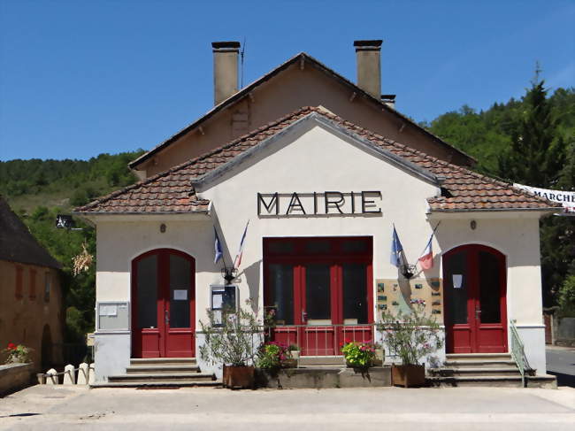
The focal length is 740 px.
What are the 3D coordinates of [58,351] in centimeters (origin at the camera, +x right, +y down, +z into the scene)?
(-1150, 685, 3725)

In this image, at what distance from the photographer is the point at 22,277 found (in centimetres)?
3158

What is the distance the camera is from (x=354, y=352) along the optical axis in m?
16.3

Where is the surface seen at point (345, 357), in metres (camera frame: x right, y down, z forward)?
(1.29, 3.14, 16.44)

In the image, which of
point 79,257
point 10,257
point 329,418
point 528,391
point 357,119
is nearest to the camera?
point 329,418

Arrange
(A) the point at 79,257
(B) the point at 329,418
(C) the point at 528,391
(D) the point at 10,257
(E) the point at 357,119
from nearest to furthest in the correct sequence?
(B) the point at 329,418, (C) the point at 528,391, (E) the point at 357,119, (D) the point at 10,257, (A) the point at 79,257

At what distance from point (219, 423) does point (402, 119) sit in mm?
13778

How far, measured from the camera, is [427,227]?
1756 cm

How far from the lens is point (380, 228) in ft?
57.8

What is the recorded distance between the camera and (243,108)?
23719 millimetres

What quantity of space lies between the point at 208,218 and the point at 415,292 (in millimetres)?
5167

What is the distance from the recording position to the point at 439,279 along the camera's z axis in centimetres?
1744

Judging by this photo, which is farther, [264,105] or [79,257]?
[79,257]

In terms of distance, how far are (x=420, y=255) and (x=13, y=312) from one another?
63.7 ft

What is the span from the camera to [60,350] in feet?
123

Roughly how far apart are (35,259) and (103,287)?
17476mm

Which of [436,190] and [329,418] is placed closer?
[329,418]

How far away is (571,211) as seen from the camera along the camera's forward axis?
20.6 m

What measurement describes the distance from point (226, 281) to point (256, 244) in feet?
3.73

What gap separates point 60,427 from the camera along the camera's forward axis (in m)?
11.9

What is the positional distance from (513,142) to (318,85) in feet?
93.5

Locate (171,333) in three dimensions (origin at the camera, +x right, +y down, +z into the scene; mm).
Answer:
(-2785, 2817, 17734)
